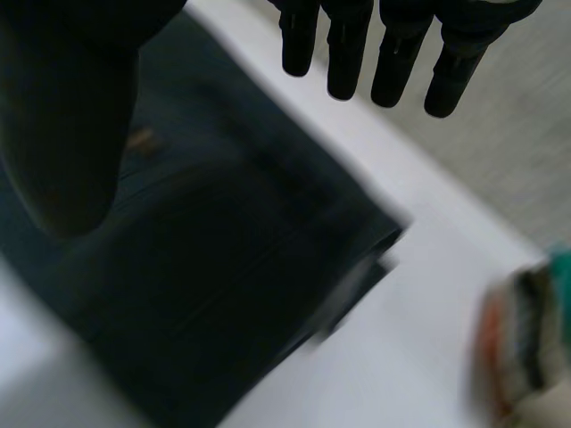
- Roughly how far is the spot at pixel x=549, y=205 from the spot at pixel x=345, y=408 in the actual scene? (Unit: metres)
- Estimated: 0.539 m.
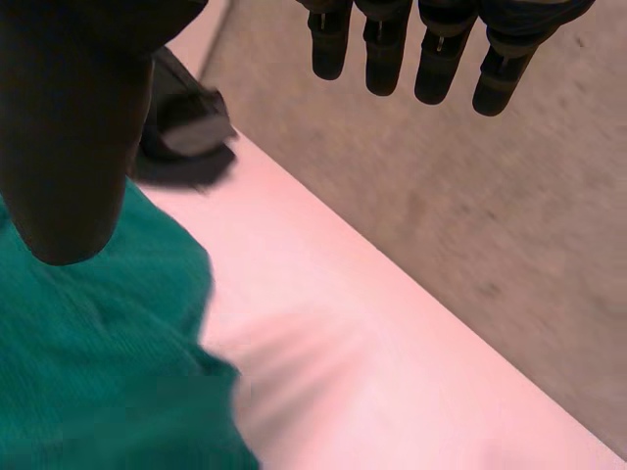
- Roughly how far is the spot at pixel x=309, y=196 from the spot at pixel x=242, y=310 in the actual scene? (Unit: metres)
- Estimated: 0.419 m.
